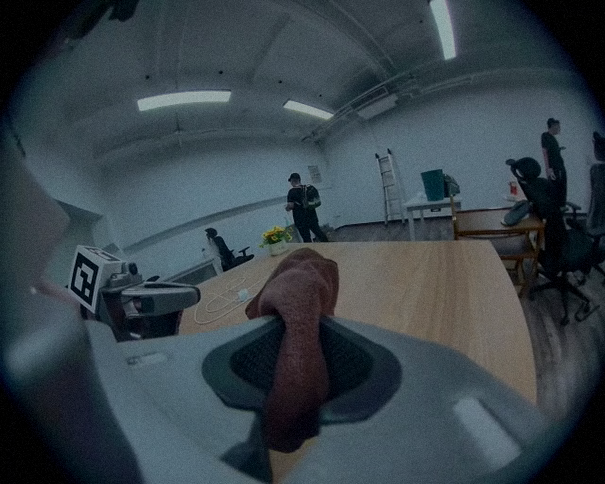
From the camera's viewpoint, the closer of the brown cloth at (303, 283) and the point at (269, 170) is the brown cloth at (303, 283).
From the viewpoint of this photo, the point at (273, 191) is three hundred thirty centimetres away.
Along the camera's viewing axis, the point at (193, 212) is two hundred thirty centimetres out.
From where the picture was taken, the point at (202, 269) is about two hundred fifteen centimetres away.
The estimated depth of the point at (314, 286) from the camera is ten centimetres.
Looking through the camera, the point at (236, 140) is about two hundred seventy centimetres away.
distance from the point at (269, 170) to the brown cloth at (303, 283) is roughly three hundred seventy centimetres
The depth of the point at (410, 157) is two hundred sixty centimetres.
